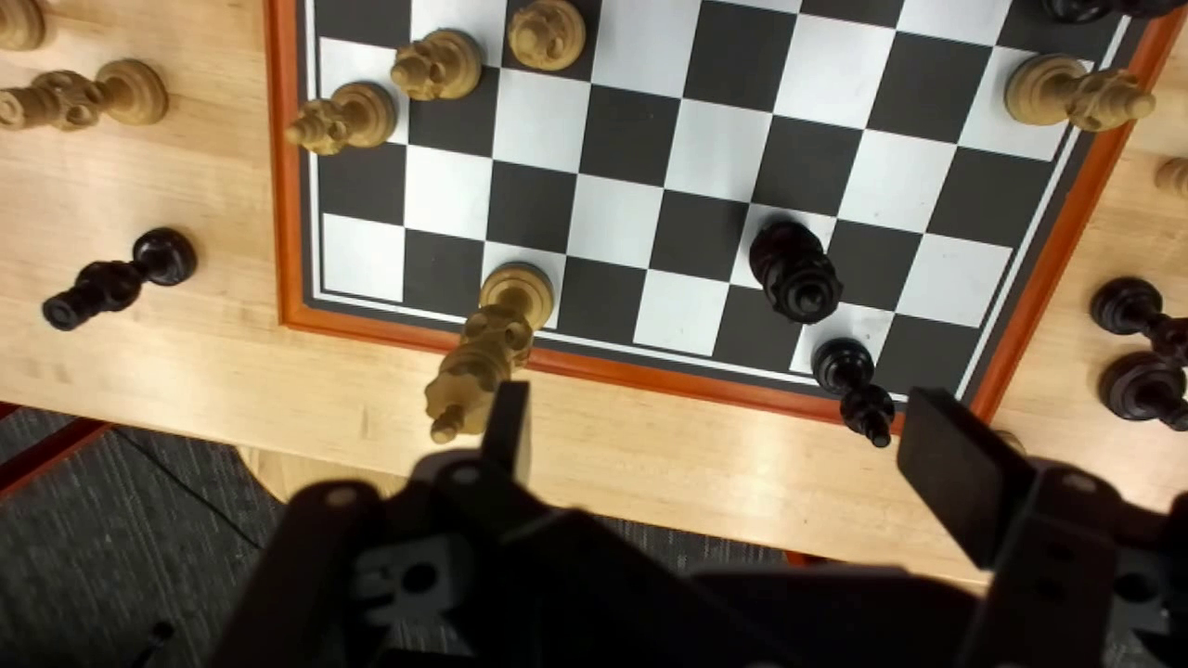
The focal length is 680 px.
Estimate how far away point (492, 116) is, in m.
0.306
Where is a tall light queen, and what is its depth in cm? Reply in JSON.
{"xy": [493, 353], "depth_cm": 26.2}
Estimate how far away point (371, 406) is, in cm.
40.0
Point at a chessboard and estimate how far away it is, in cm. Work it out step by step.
Position in the image: (612, 218)
Edge pixels: (277, 210), (1091, 210)
Size in the image = 1091 − 277 = 814 px
True size ≈ 38.2 cm
Depth = focal length × true size ÷ size in the image = 680 × 38.2 ÷ 814 = 31.9 cm
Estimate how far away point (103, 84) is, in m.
0.307
